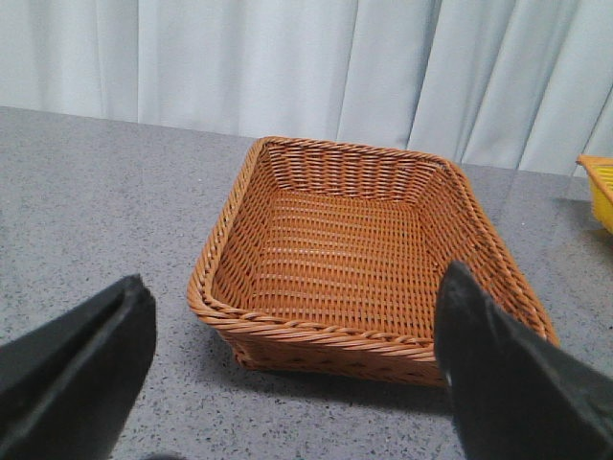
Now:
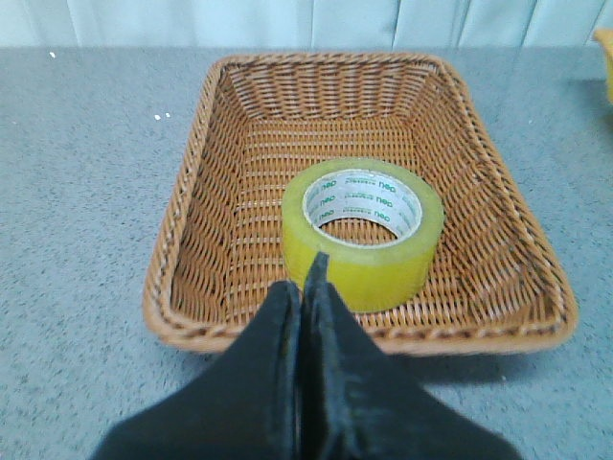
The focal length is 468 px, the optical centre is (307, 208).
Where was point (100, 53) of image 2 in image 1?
[155, 129]
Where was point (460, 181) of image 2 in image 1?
[460, 250]
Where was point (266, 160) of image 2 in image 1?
[291, 219]
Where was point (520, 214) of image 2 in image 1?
[511, 272]
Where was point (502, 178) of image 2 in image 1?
[496, 246]
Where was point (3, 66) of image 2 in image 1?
[71, 127]
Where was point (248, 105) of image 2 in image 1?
[280, 177]
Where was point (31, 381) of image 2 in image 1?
hidden
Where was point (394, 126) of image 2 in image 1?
[403, 209]
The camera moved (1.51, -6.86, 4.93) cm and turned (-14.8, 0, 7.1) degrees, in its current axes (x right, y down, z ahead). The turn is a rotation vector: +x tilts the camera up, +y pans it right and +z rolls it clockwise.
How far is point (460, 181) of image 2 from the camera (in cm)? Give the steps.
Same point in image 1: (460, 250)
Lens distortion: small
Without the rotation = (460, 250) rotated by (14.8, 0, -7.1) degrees = (459, 109)
Disparity in y = 109 - 181 = -72 px
Pixels from centre = 109 - 208 = -99 px
Depth = (focal length × move down - pixels from centre × move ahead) / disparity = (468 × (-6.86) - (-99) × 4.93) / (-72) = (-3210.48 - (-488.07)) / (-72) = -2722.41 / (-72) = 37.8 cm
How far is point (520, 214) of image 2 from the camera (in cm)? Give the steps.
Same point in image 1: (511, 272)
Lens distortion: small
Without the rotation = (511, 272) rotated by (14.8, 0, -7.1) degrees = (511, 125)
Disparity in y = 125 - 214 = -89 px
Pixels from centre = 125 - 208 = -83 px
Depth = (focal length × move down - pixels from centre × move ahead) / disparity = (468 × (-6.86) - (-83) × 4.93) / (-89) = (-3210.48 - (-409.19)) / (-89) = -2801.29 / (-89) = 31.5 cm
